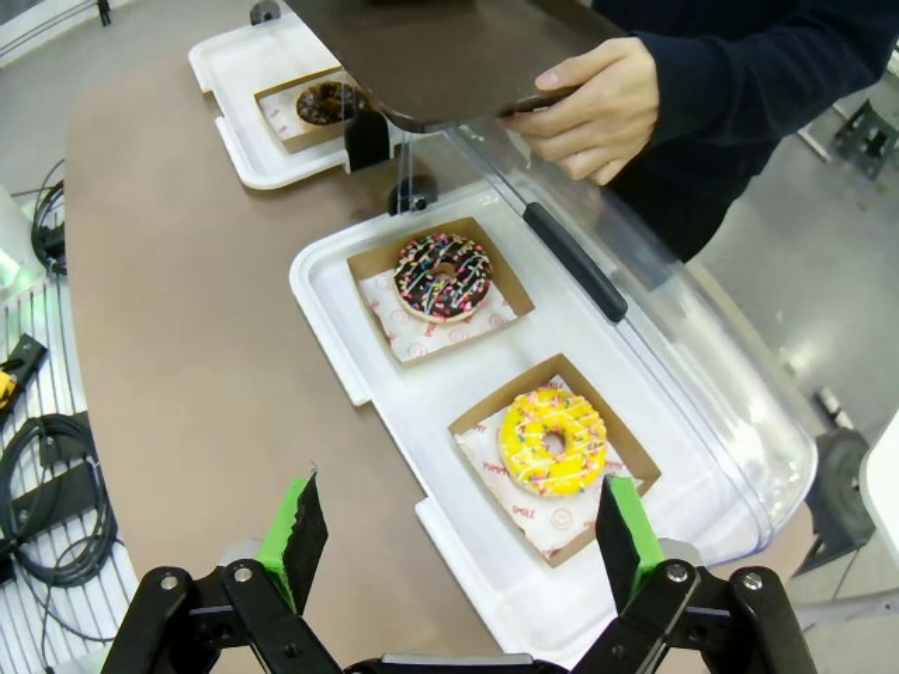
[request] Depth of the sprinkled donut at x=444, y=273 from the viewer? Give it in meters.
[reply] Approximately 0.480 meters
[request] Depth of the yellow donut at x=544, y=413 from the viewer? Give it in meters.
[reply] Approximately 0.419 meters
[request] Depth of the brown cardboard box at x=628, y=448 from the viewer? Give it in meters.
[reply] Approximately 0.421 meters
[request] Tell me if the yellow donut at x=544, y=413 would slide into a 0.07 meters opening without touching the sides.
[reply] No
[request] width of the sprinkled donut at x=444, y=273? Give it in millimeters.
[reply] Approximately 91 millimeters
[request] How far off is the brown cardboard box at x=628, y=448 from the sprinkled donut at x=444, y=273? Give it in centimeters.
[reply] Approximately 23.3 centimeters
